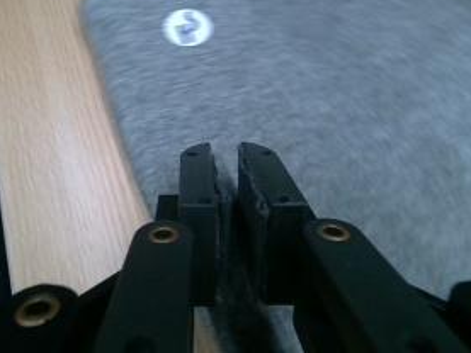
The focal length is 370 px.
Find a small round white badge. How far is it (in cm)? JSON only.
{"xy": [187, 28], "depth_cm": 19.9}
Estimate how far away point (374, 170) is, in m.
0.154
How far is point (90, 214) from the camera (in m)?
0.151
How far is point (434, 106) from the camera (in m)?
0.177
